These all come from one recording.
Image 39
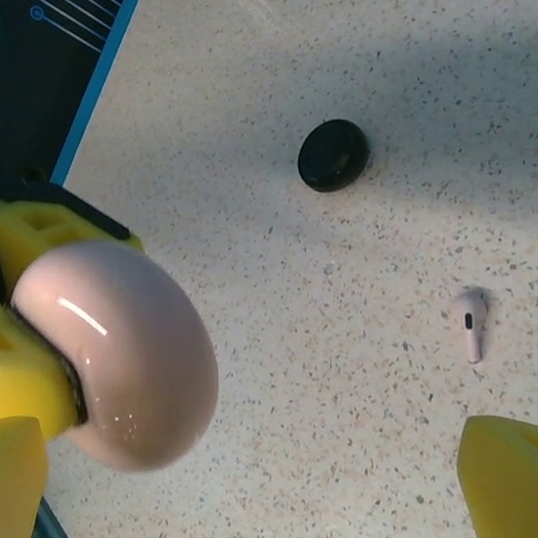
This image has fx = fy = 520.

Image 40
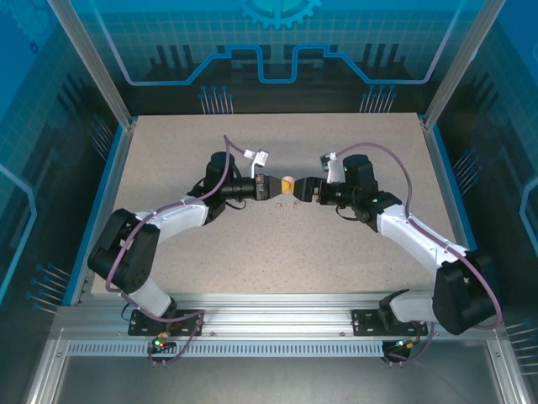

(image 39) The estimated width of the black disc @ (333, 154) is 0.048 meters.
